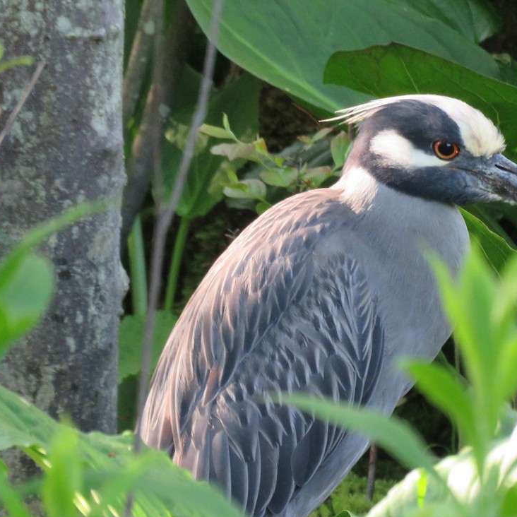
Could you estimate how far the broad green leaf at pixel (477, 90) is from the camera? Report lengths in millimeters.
roughly 949 mm
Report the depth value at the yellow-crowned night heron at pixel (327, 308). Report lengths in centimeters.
roughly 88 cm
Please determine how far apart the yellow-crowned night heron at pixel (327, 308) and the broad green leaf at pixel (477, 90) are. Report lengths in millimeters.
roughly 186 mm
